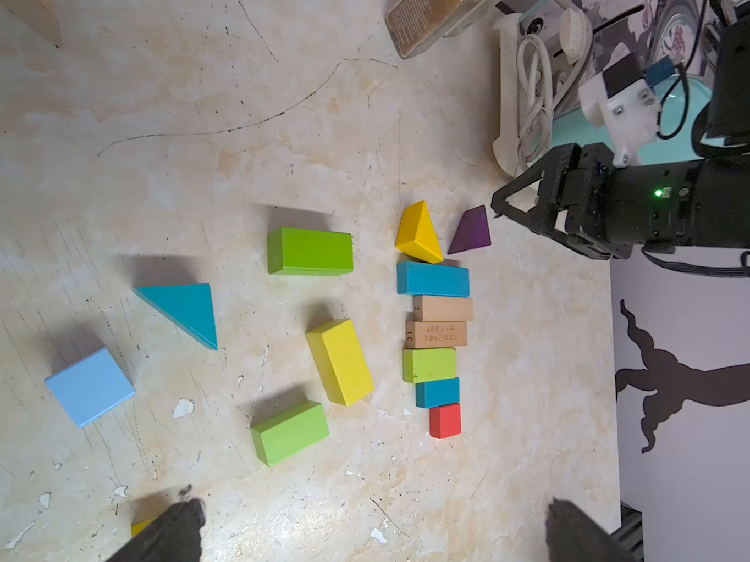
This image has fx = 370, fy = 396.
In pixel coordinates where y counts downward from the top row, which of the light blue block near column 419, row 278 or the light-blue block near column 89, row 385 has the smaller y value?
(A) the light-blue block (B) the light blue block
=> (B)
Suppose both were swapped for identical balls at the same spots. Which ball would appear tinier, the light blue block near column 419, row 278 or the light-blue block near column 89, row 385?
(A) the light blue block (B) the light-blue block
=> (A)
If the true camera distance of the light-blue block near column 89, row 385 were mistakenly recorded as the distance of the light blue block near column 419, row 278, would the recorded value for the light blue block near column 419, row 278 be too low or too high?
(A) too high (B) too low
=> (B)
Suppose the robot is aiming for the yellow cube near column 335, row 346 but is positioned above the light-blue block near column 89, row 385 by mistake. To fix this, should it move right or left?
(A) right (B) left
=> (A)
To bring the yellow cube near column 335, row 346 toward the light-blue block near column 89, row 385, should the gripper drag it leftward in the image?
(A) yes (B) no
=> (A)
